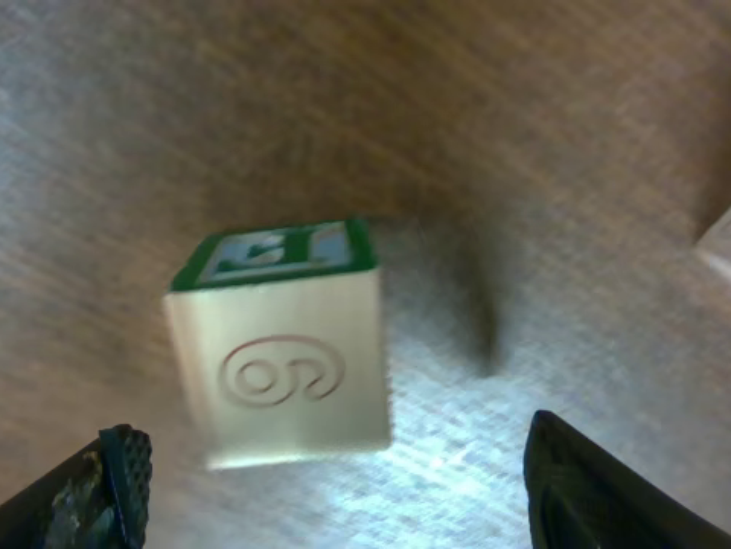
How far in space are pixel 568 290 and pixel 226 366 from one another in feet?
0.24

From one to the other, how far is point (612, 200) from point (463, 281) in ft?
0.10

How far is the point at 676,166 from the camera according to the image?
0.10 meters

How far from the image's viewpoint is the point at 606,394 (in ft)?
0.38

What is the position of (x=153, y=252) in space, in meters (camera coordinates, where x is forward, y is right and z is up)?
(0.095, -0.042, 0.004)

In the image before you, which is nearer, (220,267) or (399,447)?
(220,267)

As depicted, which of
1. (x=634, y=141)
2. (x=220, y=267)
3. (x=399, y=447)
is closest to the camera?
(x=220, y=267)

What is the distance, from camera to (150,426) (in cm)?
10.8

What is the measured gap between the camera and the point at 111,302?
0.10 metres

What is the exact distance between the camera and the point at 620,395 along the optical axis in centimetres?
11.6

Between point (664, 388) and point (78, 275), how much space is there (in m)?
0.13

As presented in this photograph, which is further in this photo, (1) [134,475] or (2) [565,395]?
(2) [565,395]

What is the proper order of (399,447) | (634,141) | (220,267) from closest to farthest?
(220,267)
(634,141)
(399,447)

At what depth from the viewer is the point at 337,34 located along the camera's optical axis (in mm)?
85

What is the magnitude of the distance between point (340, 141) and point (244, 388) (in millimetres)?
47

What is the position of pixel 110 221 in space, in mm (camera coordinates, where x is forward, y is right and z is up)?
(92, -50, 10)

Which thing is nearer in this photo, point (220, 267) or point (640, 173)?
point (220, 267)

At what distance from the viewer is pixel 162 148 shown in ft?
0.29

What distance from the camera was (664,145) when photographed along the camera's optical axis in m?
0.10

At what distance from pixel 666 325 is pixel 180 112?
0.353ft

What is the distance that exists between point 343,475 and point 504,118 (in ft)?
0.28

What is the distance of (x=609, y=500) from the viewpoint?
6.9cm

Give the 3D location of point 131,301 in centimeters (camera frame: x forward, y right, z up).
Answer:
(9.8, -4.8, -0.5)
